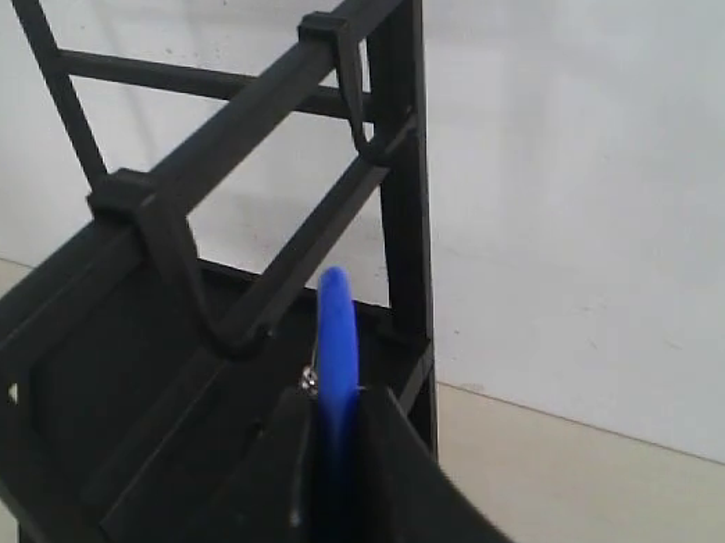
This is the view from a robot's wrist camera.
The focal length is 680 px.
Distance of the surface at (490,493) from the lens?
around 51.1 centimeters
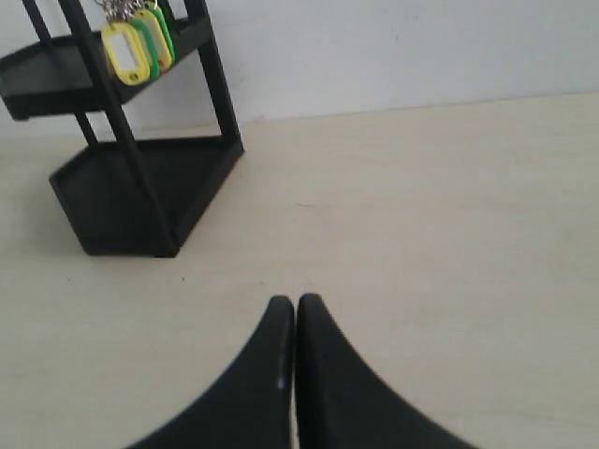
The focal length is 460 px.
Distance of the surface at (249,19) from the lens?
around 62.5 centimeters
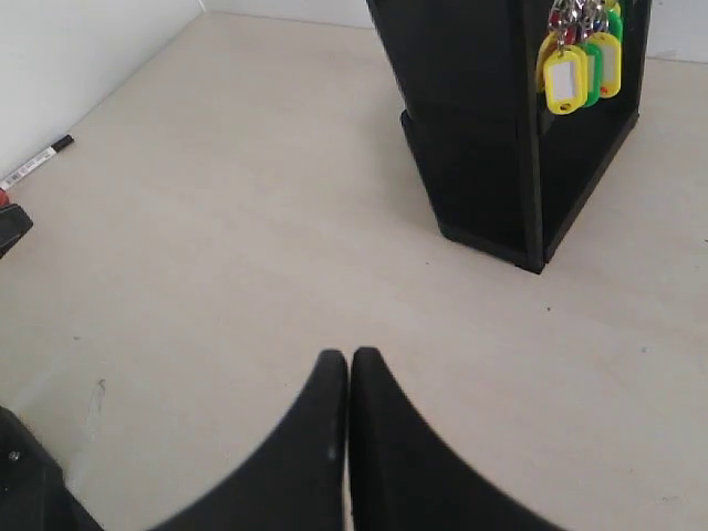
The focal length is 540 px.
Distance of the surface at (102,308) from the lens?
around 64.6 centimeters
